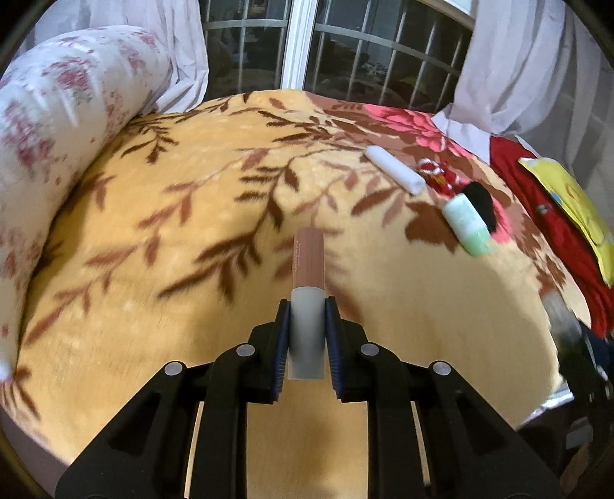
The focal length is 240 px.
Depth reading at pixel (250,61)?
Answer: 0.498 meters
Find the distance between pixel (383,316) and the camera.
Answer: 0.183 meters
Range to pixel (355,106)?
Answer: 0.516 meters
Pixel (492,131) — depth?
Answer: 0.497 meters
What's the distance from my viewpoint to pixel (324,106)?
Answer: 0.486 meters
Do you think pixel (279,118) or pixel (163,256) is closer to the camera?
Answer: pixel (163,256)
